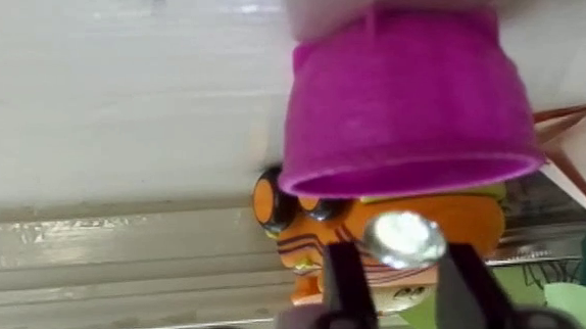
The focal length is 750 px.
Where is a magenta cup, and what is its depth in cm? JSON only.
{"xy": [407, 104], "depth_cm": 14.7}
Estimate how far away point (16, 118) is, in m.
0.22
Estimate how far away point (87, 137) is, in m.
0.26
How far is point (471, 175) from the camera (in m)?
0.18
